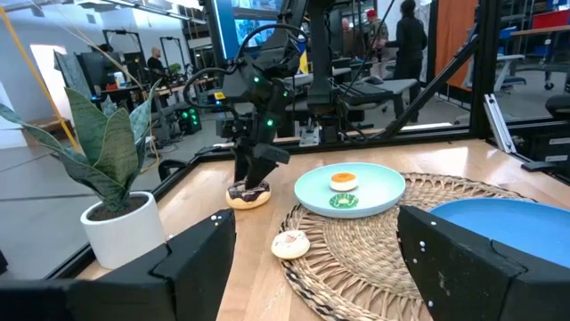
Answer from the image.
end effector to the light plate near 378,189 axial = 35 cm
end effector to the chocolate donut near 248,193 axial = 36 cm
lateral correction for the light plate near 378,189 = right
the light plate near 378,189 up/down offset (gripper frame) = down by 15 cm
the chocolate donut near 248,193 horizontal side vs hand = left
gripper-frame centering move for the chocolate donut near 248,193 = left by 8 cm, down by 17 cm
